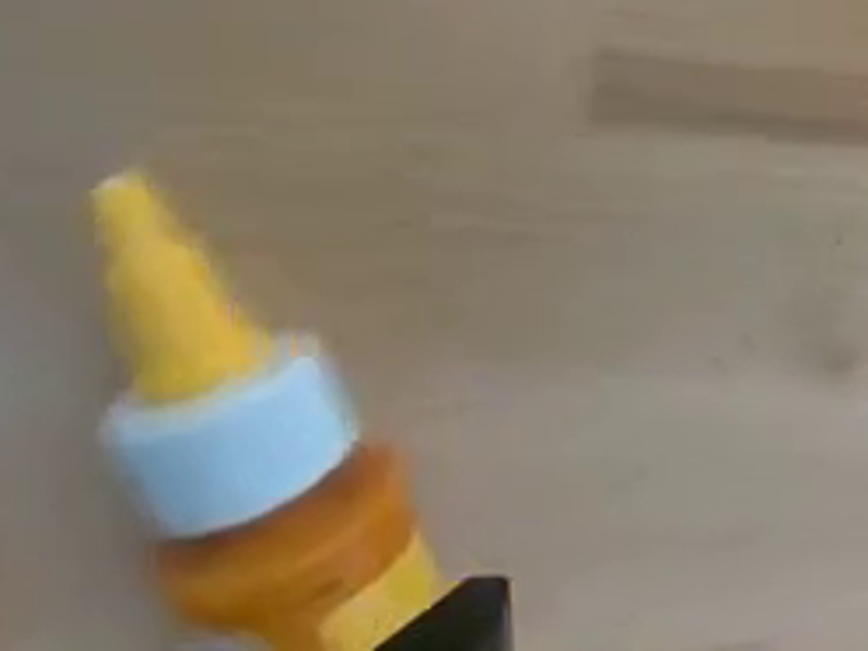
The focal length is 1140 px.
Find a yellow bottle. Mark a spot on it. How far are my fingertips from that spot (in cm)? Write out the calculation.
Where the fingertips would meet: pixel (713, 636), depth ≈ 11.0 cm
Yellow bottle: pixel (299, 572), depth ≈ 13.6 cm
Ahead = object depth − fingertip depth = 13.6 − 11.0 = 2.6 cm
Right of the fingertips ≈ -4.7 cm
Down from the fingertips ≈ -0.3 cm
Straight-line distance = √(ahead² + right² + down²) = √(2.6² + (-4.7)² + (-0.3)²) = 5.4 cm
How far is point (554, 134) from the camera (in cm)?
15.7
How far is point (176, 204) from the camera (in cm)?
14.6
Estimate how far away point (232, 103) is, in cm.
14.3
